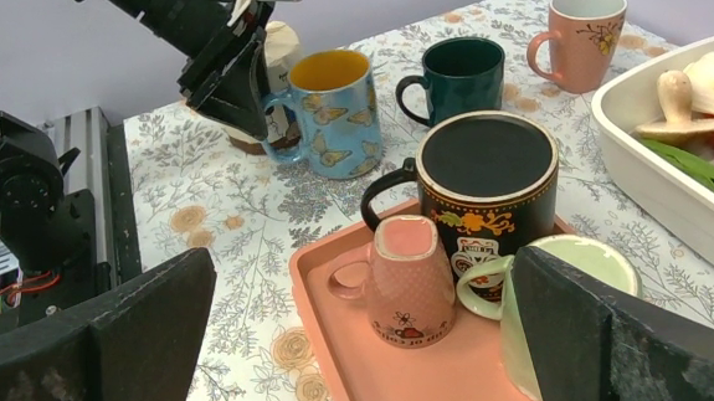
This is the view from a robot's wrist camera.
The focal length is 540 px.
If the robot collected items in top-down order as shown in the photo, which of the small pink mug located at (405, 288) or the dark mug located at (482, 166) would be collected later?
the small pink mug

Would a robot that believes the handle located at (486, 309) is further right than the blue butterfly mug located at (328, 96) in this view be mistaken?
no

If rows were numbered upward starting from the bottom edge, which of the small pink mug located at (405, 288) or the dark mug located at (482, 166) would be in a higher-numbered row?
the dark mug

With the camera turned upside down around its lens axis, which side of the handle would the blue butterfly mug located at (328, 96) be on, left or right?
right

